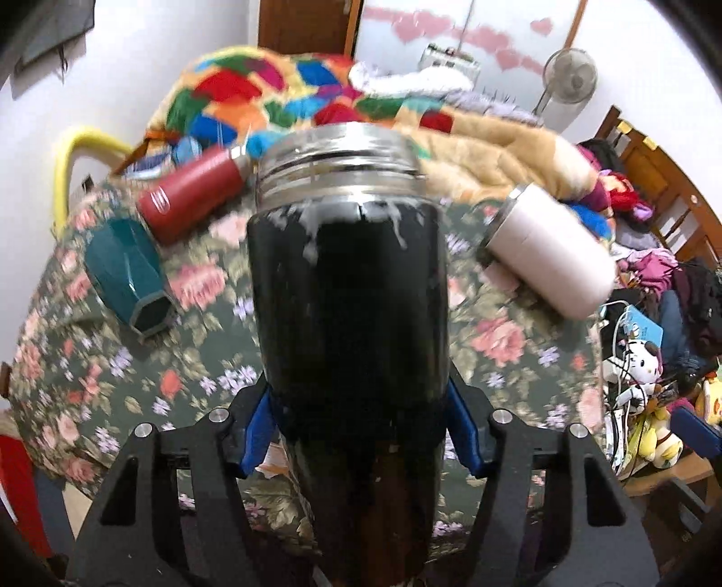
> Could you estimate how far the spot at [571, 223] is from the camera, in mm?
~202 mm.
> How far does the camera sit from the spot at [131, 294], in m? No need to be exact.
~0.15 m.
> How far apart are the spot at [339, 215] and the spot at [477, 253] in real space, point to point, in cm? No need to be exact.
~25 cm.
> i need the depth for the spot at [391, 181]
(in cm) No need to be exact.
~8 cm.
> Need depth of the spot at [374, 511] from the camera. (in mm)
~76 mm.
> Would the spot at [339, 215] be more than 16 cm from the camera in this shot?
No.
